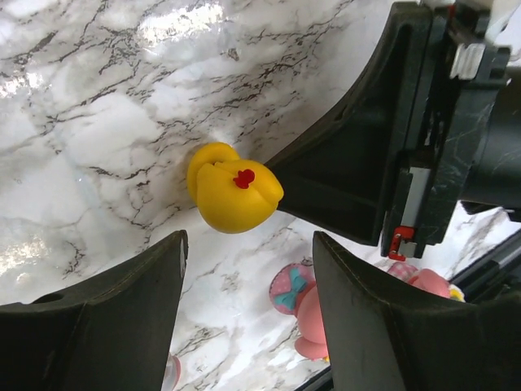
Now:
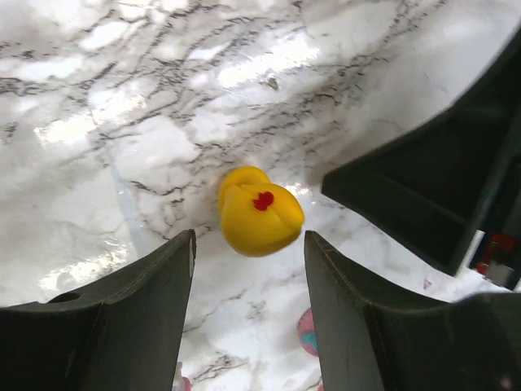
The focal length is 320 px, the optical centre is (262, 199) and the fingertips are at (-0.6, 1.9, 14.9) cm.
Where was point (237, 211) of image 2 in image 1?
[216, 191]
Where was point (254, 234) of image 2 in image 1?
[235, 212]
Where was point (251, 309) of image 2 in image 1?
[225, 281]
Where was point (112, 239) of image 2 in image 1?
[75, 231]
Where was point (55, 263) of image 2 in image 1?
[11, 263]
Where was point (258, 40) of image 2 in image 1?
[216, 6]
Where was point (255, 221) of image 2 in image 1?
[236, 199]
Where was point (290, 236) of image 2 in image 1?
[269, 211]
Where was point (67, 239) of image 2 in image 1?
[21, 236]
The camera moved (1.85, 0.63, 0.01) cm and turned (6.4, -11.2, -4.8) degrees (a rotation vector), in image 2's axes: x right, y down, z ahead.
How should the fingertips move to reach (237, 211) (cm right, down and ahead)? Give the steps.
Same point in image 1: (216, 191)
Lens distortion: small
Corrected for the turn = (216, 191) rotated by (-6.4, 11.2, 4.8) degrees = (278, 226)
Parallax in x = 278 − 237 = 41 px
Pixels from centre = 278 − 262 = 16 px
Depth = (focal length × move right − pixels from centre × move ahead) ÷ parallax = (320 × 1.85 − 16 × 0.01) ÷ 41 = (592 − 0.16) ÷ 41 = 591.84 ÷ 41 = 14.4 cm
Right of the camera = (x − centre x) × depth ÷ focal length = (237 − 262) × 14.4 ÷ 320 = -1.1 cm
Down from the camera = (y − centre y) × depth ÷ focal length = (211 − 199) × 14.4 ÷ 320 = 0.5 cm
Offset = (right, down, depth) − fingertips = (-1.1, 0.5, 14.4) − (-0.6, 1.9, 14.9) = (-0.5, -1.4, -0.5) cm
Would closing now pinch that exact spot? maybe
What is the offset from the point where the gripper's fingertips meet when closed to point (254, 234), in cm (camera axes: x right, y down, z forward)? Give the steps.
Same point in image 1: (235, 212)
Lens distortion: small
Corrected for the turn = (235, 212) rotated by (-6.4, 11.2, 4.8) degrees = (295, 249)
Parallax in x = 295 − 254 = 41 px
Pixels from centre = 295 − 262 = 33 px
Depth = (focal length × move right − pixels from centre × move ahead) ÷ parallax = (320 × 1.85 − 33 × 0.01) ÷ 41 = (592 − 0.33) ÷ 41 = 591.67 ÷ 41 = 14.4 cm
Right of the camera = (x − centre x) × depth ÷ focal length = (254 − 262) × 14.4 ÷ 320 = -0.4 cm
Down from the camera = (y − centre y) × depth ÷ focal length = (234 − 199) × 14.4 ÷ 320 = 1.6 cm
Offset = (right, down, depth) − fingertips = (-0.4, 1.6, 14.4) − (-0.6, 1.9, 14.9) = (0.2, -0.3, -0.5) cm
Would closing now pinch that exact spot? yes
